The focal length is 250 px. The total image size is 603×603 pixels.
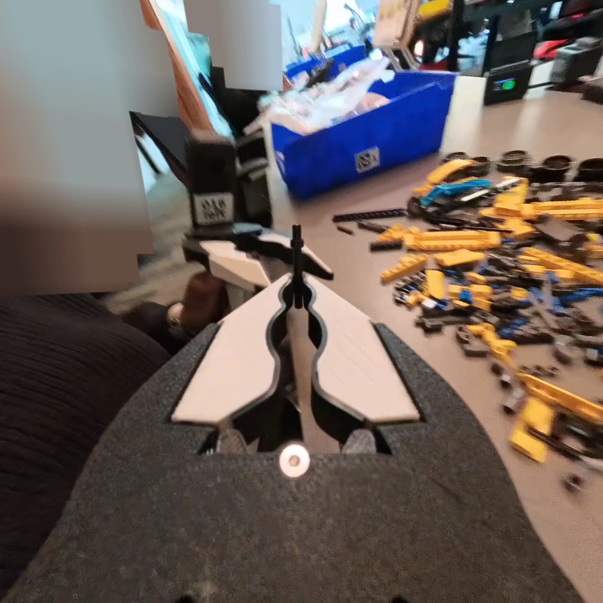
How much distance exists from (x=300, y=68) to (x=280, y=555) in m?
2.511

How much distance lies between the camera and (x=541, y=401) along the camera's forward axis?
0.535 ft

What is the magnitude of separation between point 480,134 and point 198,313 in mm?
558

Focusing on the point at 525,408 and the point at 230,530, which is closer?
the point at 230,530

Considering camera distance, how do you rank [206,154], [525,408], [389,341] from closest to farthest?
[389,341] < [525,408] < [206,154]

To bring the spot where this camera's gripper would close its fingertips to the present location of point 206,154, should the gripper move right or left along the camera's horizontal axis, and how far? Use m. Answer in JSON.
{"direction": "left", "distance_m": 0.084}

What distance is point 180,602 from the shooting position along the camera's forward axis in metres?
0.037

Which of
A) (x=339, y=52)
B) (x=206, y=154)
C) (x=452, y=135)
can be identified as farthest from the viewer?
(x=339, y=52)

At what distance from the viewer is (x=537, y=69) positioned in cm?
58.0

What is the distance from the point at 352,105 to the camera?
1.315ft

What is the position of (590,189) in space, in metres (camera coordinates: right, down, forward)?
(0.314, -0.122, 0.275)

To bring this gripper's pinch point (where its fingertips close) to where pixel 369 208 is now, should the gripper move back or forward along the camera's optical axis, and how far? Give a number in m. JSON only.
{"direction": "forward", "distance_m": 0.233}

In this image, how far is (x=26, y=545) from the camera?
0.409 ft

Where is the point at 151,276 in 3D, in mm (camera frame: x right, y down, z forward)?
(-1194, -196, 2015)

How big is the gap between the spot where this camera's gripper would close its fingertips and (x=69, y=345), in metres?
0.189

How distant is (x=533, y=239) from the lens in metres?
0.250

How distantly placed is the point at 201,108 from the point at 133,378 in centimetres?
188.6

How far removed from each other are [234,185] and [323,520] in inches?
10.70

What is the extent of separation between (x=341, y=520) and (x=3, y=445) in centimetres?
19.6

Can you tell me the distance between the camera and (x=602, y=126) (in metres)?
0.358

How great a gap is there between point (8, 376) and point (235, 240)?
0.179 meters

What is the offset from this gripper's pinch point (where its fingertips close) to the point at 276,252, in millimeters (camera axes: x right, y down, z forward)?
(-22, -28, 71)

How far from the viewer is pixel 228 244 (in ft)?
0.690

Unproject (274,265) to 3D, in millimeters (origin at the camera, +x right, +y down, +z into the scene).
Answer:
(-25, -33, 234)

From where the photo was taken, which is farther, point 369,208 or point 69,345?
point 369,208

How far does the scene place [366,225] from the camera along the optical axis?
347 millimetres

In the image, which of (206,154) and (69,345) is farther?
(206,154)
